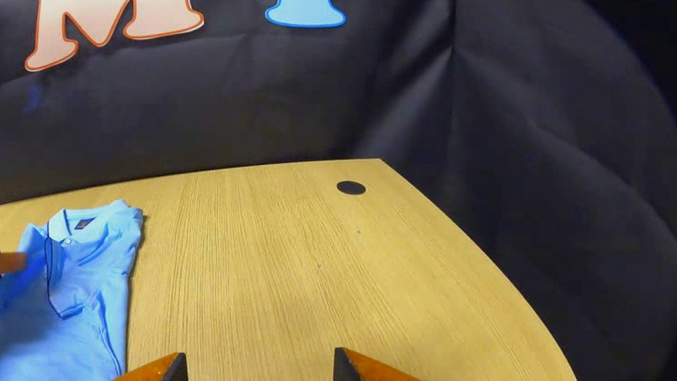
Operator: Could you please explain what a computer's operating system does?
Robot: It manages the computer's hardware and lets other programs run on it.
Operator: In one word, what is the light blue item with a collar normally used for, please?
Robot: Wearing
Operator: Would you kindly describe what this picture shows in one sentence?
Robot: A light blue collared shirt lies on the left of a light wooden table, with black fabric behind it and the gripper's orange and black fingertips at the bottom edge.
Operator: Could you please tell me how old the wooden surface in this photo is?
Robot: I'm sorry, but its age can't be determined from the photo.
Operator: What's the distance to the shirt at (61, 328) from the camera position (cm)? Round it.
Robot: 17 cm
